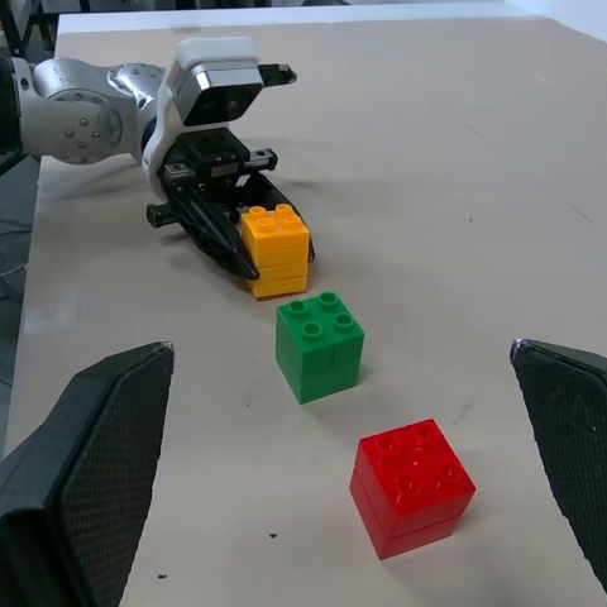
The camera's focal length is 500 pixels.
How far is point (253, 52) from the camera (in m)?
0.267
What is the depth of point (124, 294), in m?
0.278
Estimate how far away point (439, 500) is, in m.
0.162
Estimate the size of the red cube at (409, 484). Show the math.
Physical size ≈ 4.4 cm
Endpoints: (387, 432), (434, 540)
Size in pixels = √((434 - 387)² + (540 - 432)²) = 118 px
